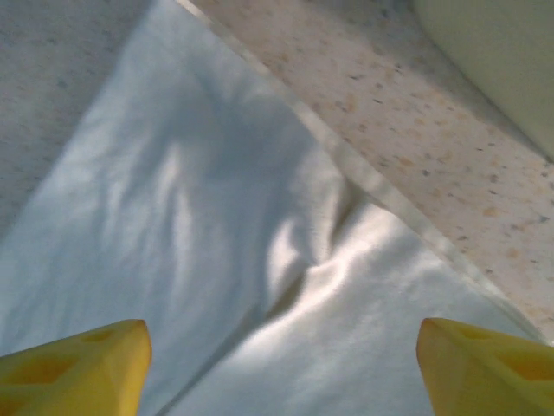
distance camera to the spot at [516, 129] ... 12.2 cm.
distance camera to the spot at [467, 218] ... 12.9 cm.
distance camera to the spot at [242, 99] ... 15.8 cm.
